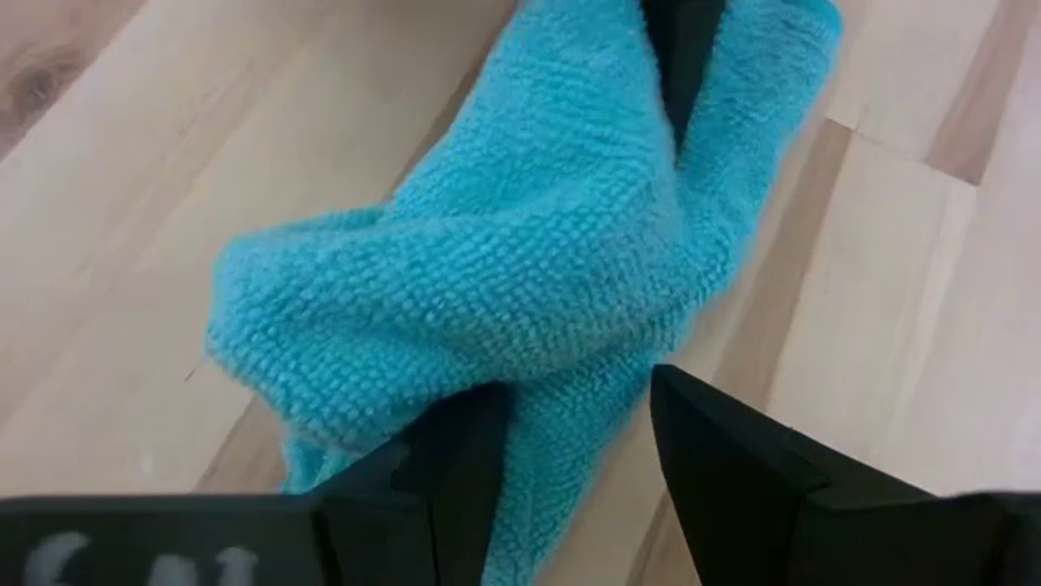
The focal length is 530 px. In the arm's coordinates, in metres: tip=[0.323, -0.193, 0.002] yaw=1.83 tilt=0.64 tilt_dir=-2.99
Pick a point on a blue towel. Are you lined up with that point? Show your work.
Blue towel: pixel (506, 277)
Going straight down, the gripper lands at: (573, 390)
Offset right in the image ≈ -0.015 m
Offset up in the image ≈ 0.014 m
Image right, in the arm's axes = (cos(yaw), sin(yaw)) = (cos(1.83), sin(1.83)) = (-0.256, 0.967)
Image up, in the arm's axes = (-sin(yaw), cos(yaw)) = (-0.967, -0.256)
Move = offset right · image right + offset up · image up = -0.015 · (-0.256, 0.967) + 0.014 · (-0.967, -0.256) = (-0.010, -0.018) m
Target = tip + move = (0.323, -0.193) + (-0.010, -0.018) = (0.313, -0.211) m
Distance to move = √((-0.010)² + (-0.018)²) = 0.021 m
Lined up (within 0.02 m)? 0.021 ≥ 0.02, so no
